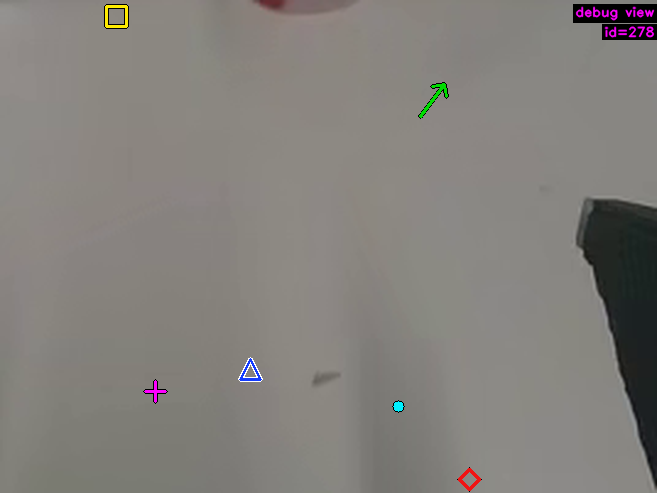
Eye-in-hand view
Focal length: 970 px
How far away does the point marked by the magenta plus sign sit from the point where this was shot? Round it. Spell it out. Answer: Twenty-one centimetres.
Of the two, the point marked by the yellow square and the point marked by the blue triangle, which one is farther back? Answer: The point marked by the yellow square.
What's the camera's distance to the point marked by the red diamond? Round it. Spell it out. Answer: Twenty centimetres.
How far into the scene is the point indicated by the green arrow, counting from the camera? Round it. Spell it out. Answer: Twenty-eight centimetres.
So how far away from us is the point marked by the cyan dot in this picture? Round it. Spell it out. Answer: Twenty-one centimetres.
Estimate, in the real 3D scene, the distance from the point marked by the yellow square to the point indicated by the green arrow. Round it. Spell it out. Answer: Ten centimetres.
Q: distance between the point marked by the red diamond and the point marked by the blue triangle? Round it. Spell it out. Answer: Five centimetres.
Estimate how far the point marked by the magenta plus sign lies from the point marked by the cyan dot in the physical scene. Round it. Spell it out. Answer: Five centimetres.
